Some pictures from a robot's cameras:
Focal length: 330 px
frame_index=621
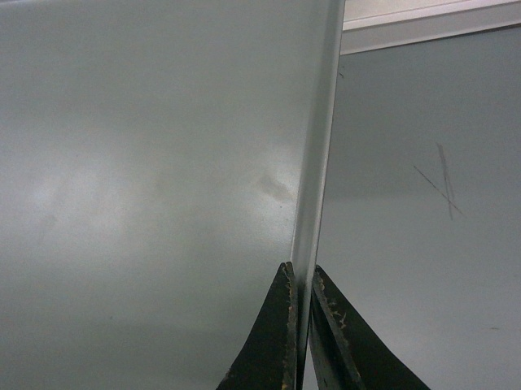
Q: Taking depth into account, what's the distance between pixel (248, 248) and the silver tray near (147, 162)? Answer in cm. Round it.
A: 6 centimetres
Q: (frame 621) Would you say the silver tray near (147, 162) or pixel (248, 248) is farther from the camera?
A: the silver tray near (147, 162)
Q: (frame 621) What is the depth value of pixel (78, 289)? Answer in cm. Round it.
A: 12 centimetres
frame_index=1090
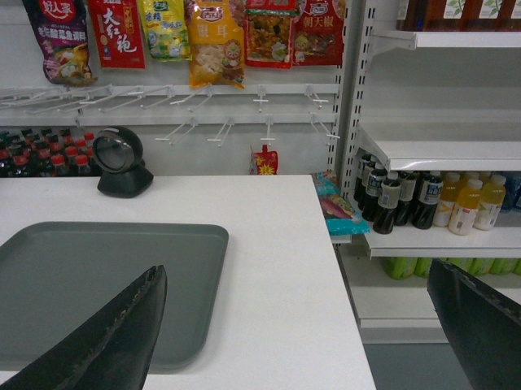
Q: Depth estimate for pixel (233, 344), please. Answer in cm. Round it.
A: 37 centimetres
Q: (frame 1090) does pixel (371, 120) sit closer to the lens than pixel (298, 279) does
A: no
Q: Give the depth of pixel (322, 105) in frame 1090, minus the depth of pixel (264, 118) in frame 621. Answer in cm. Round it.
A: 97 centimetres
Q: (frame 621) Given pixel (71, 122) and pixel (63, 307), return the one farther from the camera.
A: pixel (71, 122)
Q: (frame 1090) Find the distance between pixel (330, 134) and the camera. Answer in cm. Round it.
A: 114 centimetres
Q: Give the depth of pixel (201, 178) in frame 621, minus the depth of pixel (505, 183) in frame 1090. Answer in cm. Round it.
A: -87 centimetres
